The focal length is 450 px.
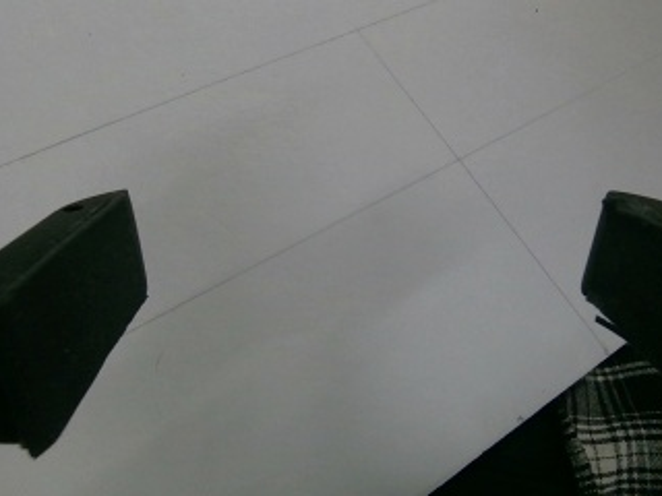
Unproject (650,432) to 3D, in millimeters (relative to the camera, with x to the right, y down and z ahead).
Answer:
(126, 73, 174)

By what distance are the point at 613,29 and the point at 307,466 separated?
287mm

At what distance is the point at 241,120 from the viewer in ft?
0.697

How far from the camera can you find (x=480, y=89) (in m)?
0.234

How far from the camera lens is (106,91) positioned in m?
0.211

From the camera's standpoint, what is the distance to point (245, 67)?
224mm

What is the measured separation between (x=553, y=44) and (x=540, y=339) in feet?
0.559

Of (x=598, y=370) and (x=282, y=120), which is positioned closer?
(x=598, y=370)

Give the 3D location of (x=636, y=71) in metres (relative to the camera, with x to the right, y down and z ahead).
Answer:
(0.172, -0.099, 0.249)

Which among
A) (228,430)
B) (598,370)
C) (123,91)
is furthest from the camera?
(123,91)

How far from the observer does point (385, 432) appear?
0.550 ft

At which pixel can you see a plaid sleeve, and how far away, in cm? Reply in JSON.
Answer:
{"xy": [650, 443], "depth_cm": 17.2}

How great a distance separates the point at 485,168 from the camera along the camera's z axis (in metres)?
0.215

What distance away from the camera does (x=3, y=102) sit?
203 millimetres

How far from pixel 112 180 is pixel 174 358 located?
0.272 feet

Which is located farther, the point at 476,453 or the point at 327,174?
the point at 327,174

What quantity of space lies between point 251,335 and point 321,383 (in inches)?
1.29

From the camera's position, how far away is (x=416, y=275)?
192mm
